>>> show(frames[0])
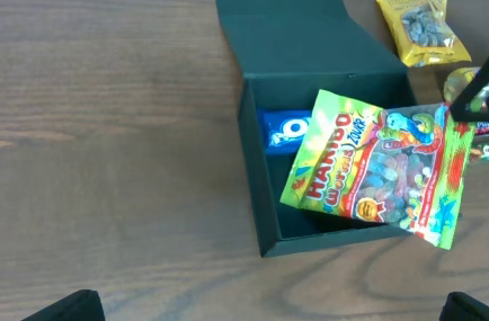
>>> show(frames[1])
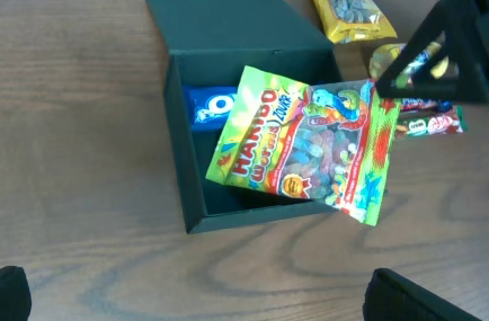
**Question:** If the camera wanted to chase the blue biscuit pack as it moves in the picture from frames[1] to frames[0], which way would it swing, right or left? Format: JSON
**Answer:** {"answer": "right"}

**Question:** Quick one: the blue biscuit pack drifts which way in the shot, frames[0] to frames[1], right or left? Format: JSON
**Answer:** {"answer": "left"}

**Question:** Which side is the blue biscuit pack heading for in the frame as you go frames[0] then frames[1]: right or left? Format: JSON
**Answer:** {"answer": "left"}

